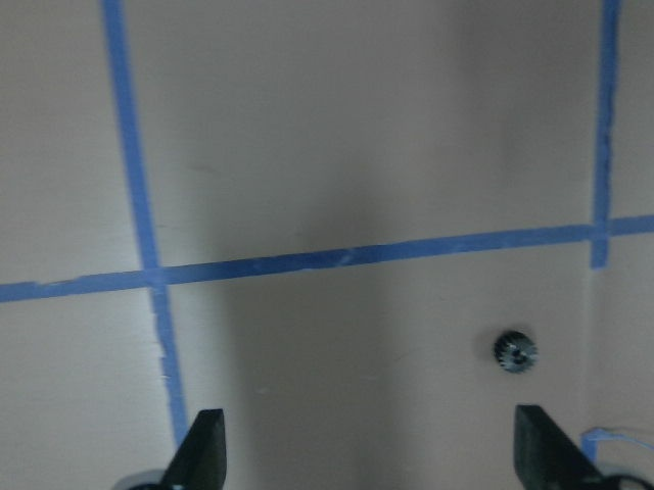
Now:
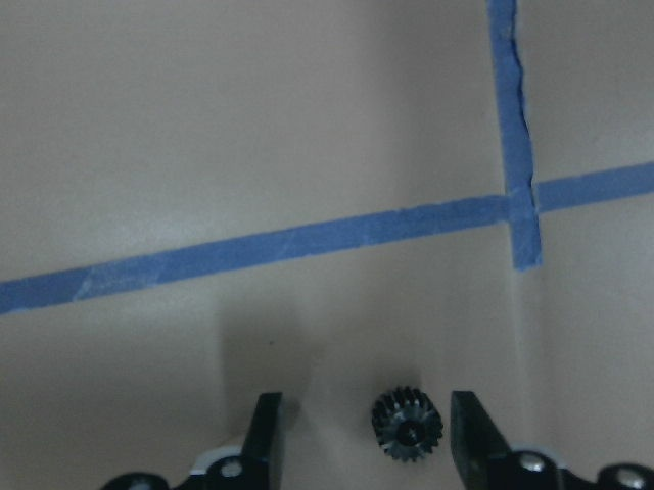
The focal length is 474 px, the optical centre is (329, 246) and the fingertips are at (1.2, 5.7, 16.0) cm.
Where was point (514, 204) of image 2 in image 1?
[595, 230]
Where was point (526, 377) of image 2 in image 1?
[588, 333]
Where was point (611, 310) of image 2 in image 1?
[646, 298]
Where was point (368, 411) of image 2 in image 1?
[493, 343]
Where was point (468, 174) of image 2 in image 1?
[570, 211]
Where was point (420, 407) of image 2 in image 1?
[526, 342]
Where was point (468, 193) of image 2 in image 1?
[568, 222]
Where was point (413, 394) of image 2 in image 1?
[521, 336]
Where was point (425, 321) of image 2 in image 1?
[533, 294]
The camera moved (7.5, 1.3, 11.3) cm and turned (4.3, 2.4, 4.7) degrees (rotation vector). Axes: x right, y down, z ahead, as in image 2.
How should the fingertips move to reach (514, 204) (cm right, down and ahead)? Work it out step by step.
In image 1: (595, 230)
Lens distortion: small
Without the rotation = (595, 230) rotated by (-4.3, -2.4, -4.7) degrees = (568, 245)
Disparity in x = 568 - 514 = 54 px
Pixels from centre = 568 - 329 = 239 px
Depth = (focal length · move right - pixels from centre · move ahead) / disparity = (474 · 7.5 - 239 · 11.3) / 54 = (3555 - 2700.7) / 54 = 854.3 / 54 = 15.8 cm
Right of the camera = (x - centre x) · depth / focal length = (514 - 329) · 15.8 / 474 = 6.2 cm
Down from the camera = (y - centre y) · depth / focal length = (204 - 246) · 15.8 / 474 = -1.4 cm
Offset = (right, down, depth) - fingertips = (6.2, -1.4, 15.8) - (1.2, 5.7, 16.0) = (5.0, -7.1, -0.2) cm
Between the fingers? no
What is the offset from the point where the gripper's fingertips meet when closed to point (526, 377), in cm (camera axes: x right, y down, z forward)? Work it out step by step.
In image 1: (588, 333)
Lens distortion: small
Without the rotation = (588, 333) rotated by (-4.3, -2.4, -4.7) degrees = (574, 347)
Disparity in x = 574 - 526 = 48 px
Pixels from centre = 574 - 329 = 245 px
Depth = (focal length · move right - pixels from centre · move ahead) / disparity = (474 · 7.5 - 245 · 11.3) / 48 = (3555 - 2768.5) / 48 = 786.5 / 48 = 16.4 cm
Right of the camera = (x - centre x) · depth / focal length = (526 - 329) · 16.4 / 474 = 6.8 cm
Down from the camera = (y - centre y) · depth / focal length = (377 - 246) · 16.4 / 474 = 4.5 cm
Offset = (right, down, depth) - fingertips = (6.8, 4.5, 16.4) - (1.2, 5.7, 16.0) = (5.6, -1.2, 0.4) cm
Between the fingers? no
